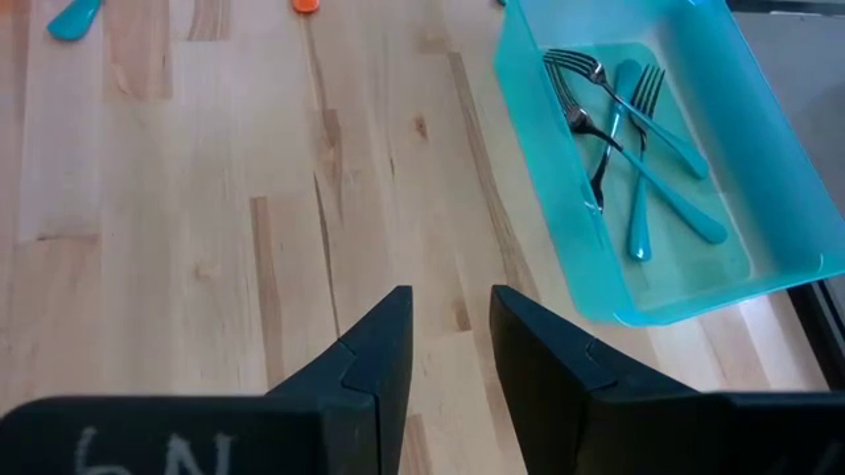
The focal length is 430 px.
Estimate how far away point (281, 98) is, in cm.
31.2
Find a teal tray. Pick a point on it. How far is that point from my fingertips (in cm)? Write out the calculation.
Where the fingertips would meet: at (459, 308), depth ≈ 10.9 cm
Teal tray: at (761, 193), depth ≈ 34.1 cm
Forward = object depth − fingertip depth = 34.1 − 10.9 = 23.2 cm
Right of the fingertips ≈ 26.4 cm
Down from the fingertips ≈ -5.2 cm
Total distance = √(forward² + right² + down²) = √(23.2² + 26.4² + (-5.2)²) = 35.5 cm
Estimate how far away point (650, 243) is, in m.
0.333
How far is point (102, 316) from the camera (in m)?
0.247
